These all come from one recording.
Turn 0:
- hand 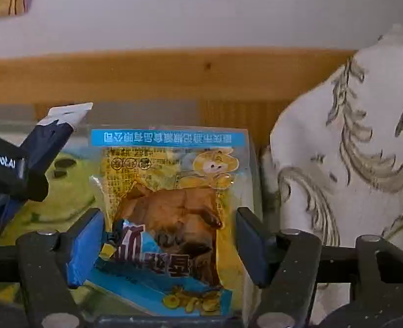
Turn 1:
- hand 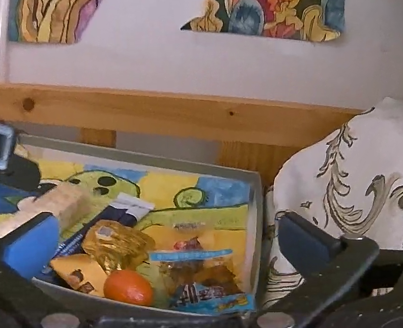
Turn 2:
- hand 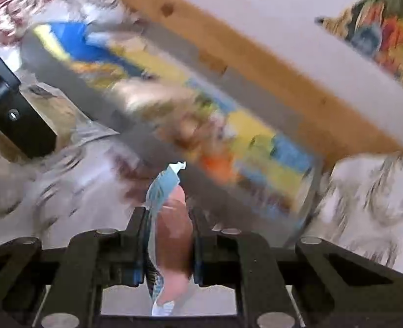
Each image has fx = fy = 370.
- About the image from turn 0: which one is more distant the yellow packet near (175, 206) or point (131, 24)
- Point (131, 24).
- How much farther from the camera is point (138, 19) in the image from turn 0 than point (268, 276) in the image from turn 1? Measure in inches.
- 5.7 in.
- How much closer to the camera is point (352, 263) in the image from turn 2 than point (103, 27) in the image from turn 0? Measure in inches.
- 13.6 in.
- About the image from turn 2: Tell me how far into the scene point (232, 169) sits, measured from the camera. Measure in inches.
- Around 13.4 in.
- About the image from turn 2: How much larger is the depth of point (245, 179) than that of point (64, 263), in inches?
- Around 10.5 in.
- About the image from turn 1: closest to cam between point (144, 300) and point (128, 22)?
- Point (144, 300).
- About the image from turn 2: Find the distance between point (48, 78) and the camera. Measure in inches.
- Around 14.2 in.
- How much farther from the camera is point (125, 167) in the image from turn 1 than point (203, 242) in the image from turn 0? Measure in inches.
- 13.4 in.
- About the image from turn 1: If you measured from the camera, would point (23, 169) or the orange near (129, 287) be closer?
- Point (23, 169).
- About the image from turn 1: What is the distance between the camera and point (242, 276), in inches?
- Around 10.7 in.
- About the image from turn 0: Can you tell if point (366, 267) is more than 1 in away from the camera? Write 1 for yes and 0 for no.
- 1
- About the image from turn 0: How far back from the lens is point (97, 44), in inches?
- Around 17.0 in.
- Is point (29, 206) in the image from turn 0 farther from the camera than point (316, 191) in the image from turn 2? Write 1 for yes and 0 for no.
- 0
